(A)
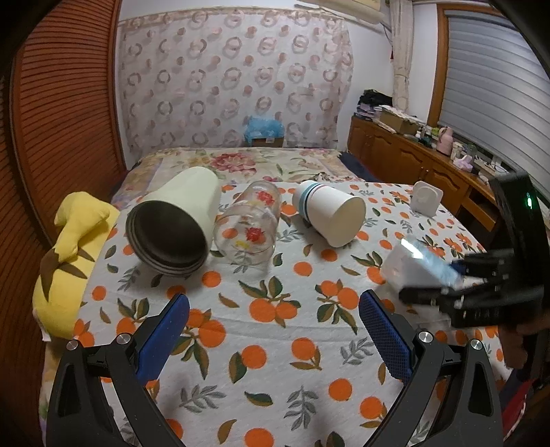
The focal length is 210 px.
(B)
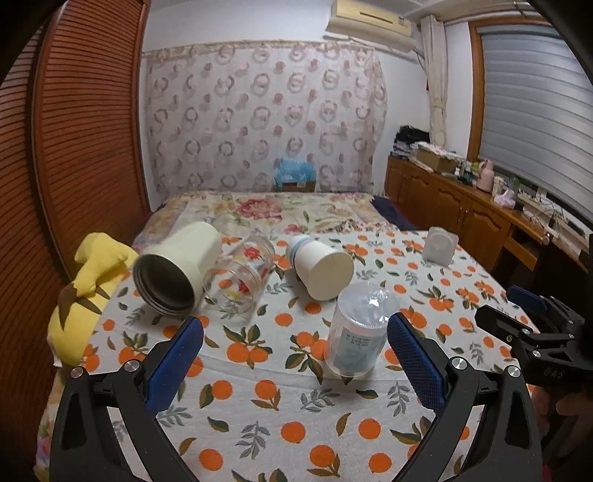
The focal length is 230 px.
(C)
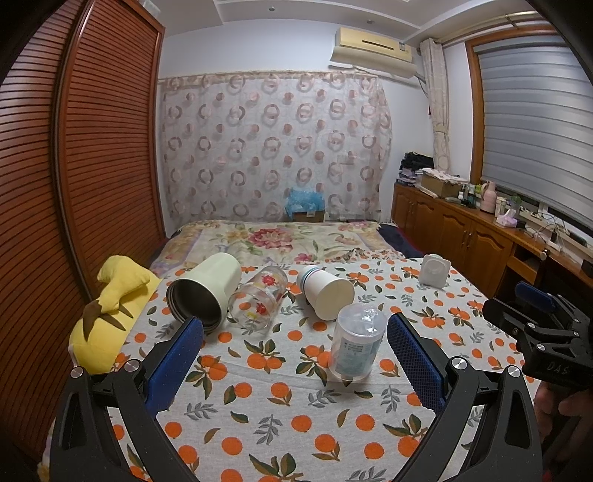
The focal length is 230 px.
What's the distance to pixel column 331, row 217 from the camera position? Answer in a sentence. The image puts pixel column 331, row 217 at a depth of 232.9 cm.
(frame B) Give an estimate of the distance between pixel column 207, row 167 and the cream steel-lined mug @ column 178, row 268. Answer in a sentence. The 3D distance between pixel column 207, row 167 and the cream steel-lined mug @ column 178, row 268 comes to 206.4 cm.
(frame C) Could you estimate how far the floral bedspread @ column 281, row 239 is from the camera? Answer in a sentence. Along the camera's viewing axis, the floral bedspread @ column 281, row 239 is 135.0 cm out.
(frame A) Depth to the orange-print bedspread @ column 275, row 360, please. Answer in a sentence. The scene depth at the orange-print bedspread @ column 275, row 360 is 15.3 cm.
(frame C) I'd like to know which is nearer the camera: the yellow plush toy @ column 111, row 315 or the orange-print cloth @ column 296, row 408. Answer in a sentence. Measured from the camera, the closer of the yellow plush toy @ column 111, row 315 and the orange-print cloth @ column 296, row 408 is the orange-print cloth.
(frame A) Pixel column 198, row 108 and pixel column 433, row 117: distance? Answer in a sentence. Pixel column 433, row 117 lies at a distance from pixel column 198, row 108 of about 226.7 cm.
